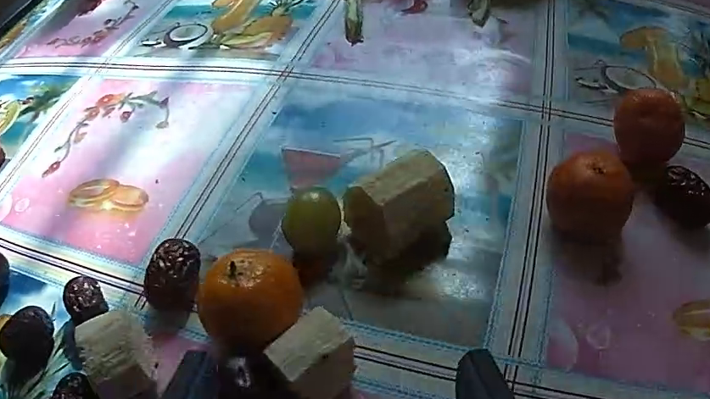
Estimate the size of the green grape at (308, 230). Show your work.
Real span: about 2.7 cm
Edge pixels: (302, 254), (321, 187)
Span in pixels = sqrt((321 - 302)^2 + (254 - 187)^2) = 70 px
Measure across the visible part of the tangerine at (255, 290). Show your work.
Real span: about 3.8 cm
Edge pixels: (206, 331), (291, 262)
Span in pixels = sqrt((291 - 206)^2 + (331 - 262)^2) = 109 px
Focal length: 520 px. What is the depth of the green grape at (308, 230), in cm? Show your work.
Depth = focal length * real span / span in pixels = 520 * 2.7 / 70 = 20.1 cm
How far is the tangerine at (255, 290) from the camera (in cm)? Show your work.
Depth = focal length * real span / span in pixels = 520 * 3.8 / 109 = 18.1 cm
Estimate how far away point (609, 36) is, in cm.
28.2
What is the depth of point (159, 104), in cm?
29.1
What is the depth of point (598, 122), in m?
0.238
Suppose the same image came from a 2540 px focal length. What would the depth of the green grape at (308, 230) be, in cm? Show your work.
Depth = focal length * real span / span in pixels = 2540 * 2.7 / 70 = 98.0 cm
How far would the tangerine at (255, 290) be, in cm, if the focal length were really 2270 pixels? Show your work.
Depth = focal length * real span / span in pixels = 2270 * 3.8 / 109 = 79.1 cm
